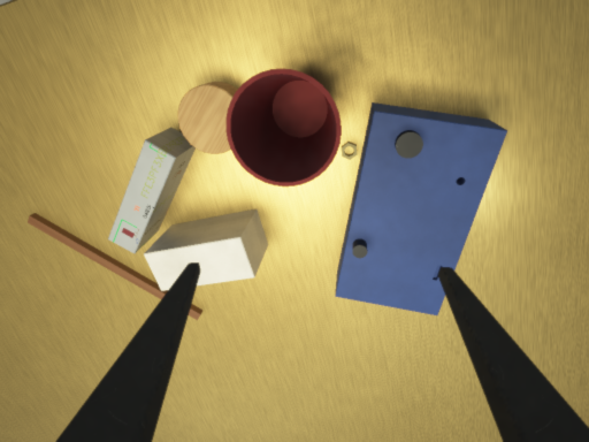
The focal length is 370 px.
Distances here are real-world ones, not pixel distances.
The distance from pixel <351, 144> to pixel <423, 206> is 7.7 cm.
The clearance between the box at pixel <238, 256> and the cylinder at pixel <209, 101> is 6.3 cm.
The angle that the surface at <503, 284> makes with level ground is 0 degrees.
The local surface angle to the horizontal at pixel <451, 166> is 0 degrees.
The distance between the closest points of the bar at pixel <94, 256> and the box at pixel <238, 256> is 5.2 cm.
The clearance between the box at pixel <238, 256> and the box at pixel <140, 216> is 1.0 cm.
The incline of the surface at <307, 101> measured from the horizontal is 0 degrees.
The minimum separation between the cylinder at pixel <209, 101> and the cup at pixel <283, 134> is 1.3 cm.
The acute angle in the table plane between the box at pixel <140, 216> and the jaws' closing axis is 61 degrees.
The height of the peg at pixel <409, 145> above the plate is 0.7 cm.
